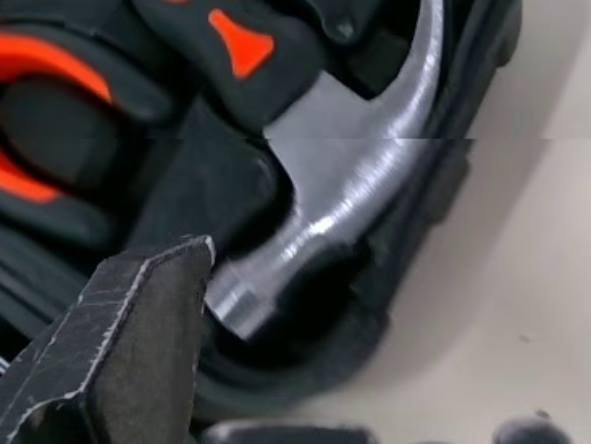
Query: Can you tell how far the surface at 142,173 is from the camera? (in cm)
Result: 18.6 centimeters
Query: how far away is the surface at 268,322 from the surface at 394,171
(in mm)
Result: 47 millimeters
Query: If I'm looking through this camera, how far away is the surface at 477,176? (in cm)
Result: 15.9 centimeters
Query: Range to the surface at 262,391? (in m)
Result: 0.150 meters
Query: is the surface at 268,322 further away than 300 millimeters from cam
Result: No
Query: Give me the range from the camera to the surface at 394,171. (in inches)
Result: 5.9 inches
